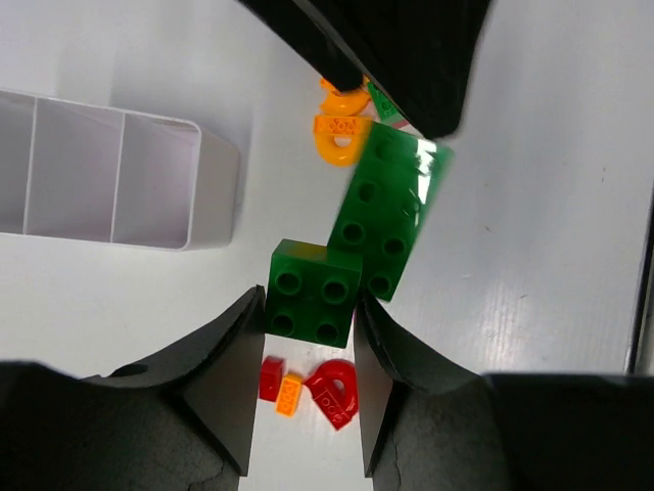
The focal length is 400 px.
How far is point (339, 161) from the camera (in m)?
0.332
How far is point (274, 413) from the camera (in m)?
0.352
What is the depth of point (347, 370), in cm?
33.1
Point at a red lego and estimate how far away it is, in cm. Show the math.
Position in the image: (273, 365)
Edge pixels: (266, 400), (274, 357)
Size in the image = √((274 - 266)² + (400 - 357)²) = 44 px
True size ≈ 3.7 cm
Depth = focal length × true size / size in the image = 400 × 3.7 / 44 = 33.6 cm
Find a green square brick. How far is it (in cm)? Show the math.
Position in the image: (314, 280)
Edge pixels: (301, 340), (320, 245)
Size in the image = √((320 - 301)² + (340 - 245)²) = 97 px
True size ≈ 3.4 cm
Depth = focal length × true size / size in the image = 400 × 3.4 / 97 = 14.0 cm
